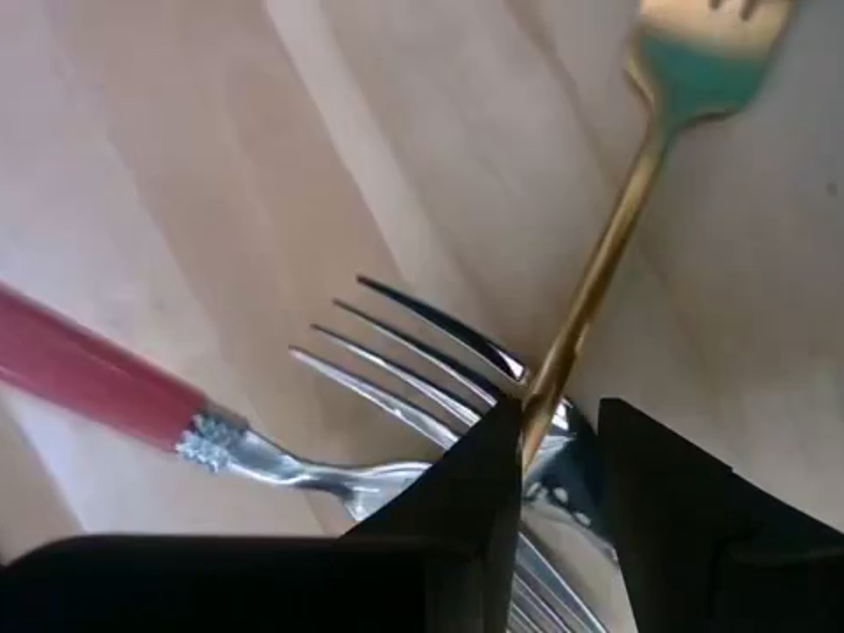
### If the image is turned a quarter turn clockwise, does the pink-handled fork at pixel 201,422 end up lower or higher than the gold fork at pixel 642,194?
Higher

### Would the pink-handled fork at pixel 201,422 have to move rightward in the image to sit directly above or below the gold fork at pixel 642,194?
Yes

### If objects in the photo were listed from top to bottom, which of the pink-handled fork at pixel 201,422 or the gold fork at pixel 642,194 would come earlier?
The gold fork

